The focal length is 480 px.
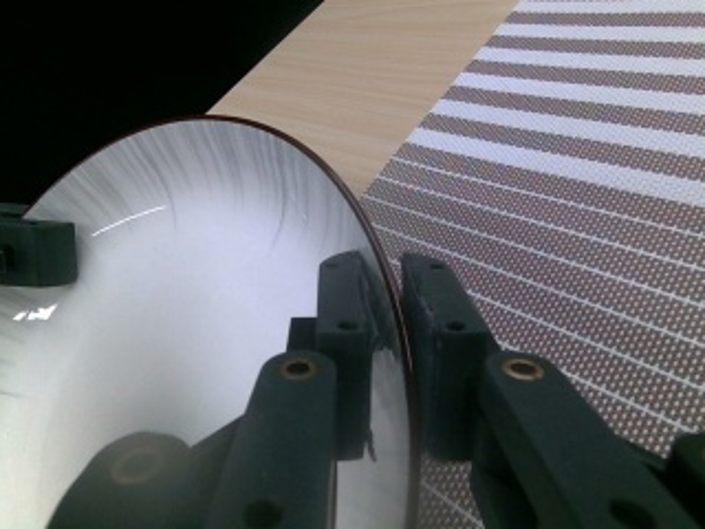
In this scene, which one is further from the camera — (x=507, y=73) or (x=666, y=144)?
(x=507, y=73)

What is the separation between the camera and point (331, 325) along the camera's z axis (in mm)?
78

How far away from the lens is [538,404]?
0.205 ft

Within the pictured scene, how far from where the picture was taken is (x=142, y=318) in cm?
17.5

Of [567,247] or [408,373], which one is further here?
[567,247]

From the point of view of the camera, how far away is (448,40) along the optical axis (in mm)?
282

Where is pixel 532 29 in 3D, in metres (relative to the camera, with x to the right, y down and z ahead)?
(0.097, -0.127, 0.260)

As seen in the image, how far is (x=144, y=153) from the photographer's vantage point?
0.160 m

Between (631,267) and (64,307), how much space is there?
20.4 cm

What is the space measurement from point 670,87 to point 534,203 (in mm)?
80

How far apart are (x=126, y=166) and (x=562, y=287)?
6.15 inches

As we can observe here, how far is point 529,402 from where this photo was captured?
63 millimetres

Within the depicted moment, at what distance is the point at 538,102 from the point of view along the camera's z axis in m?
0.224

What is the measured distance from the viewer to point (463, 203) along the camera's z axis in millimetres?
203

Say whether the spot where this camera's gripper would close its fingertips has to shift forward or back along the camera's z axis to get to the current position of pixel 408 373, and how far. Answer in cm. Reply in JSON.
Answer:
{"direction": "back", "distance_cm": 2.6}

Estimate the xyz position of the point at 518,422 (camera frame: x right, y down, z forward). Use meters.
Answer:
(0.020, 0.019, 0.059)

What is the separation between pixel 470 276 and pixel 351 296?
0.103 meters

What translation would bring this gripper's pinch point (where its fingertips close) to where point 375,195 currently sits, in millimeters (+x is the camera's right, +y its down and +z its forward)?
(5, -39, 112)

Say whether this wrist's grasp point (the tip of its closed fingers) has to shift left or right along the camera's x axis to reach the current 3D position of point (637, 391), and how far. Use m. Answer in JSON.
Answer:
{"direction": "right", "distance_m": 0.076}

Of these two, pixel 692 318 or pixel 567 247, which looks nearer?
pixel 692 318

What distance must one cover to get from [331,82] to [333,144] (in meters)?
0.063

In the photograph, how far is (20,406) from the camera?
173mm

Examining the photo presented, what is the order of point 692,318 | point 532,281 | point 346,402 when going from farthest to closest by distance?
1. point 532,281
2. point 692,318
3. point 346,402

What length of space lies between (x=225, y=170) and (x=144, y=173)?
32mm

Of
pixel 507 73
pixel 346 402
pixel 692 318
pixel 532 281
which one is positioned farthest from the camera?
pixel 507 73

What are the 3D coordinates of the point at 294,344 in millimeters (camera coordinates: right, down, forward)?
(-10, 14, 83)

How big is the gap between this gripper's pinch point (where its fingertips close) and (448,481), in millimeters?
65
